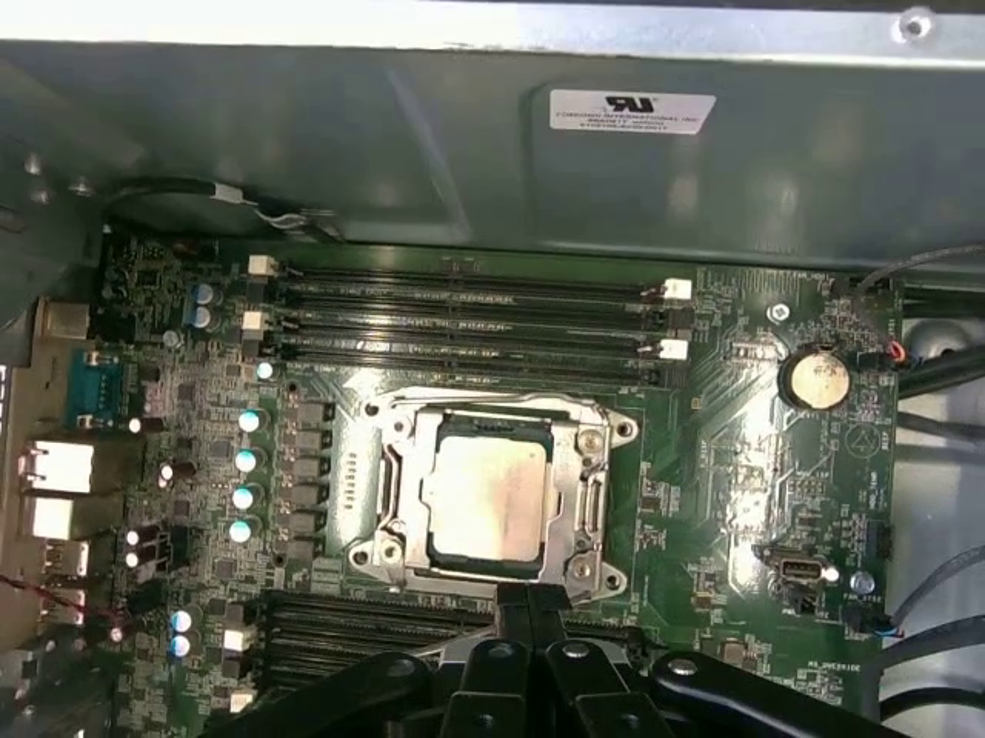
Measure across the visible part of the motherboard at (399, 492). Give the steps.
True size ≈ 28.8 cm
Endpoints: (129, 484), (889, 509)
Apparent size = sqrt((889 - 129)^2 + (509 - 484)^2) = 760 px
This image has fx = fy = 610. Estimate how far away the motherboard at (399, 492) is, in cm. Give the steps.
Distance = focal length * true size / apparent size = 610 * 28.8 / 760 = 23.1 cm
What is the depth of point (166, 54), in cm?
8.9
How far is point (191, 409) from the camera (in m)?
0.239
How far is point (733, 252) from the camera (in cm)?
21.7
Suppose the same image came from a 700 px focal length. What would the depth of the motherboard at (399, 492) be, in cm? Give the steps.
Distance = focal length * true size / apparent size = 700 * 28.8 / 760 = 26.5 cm
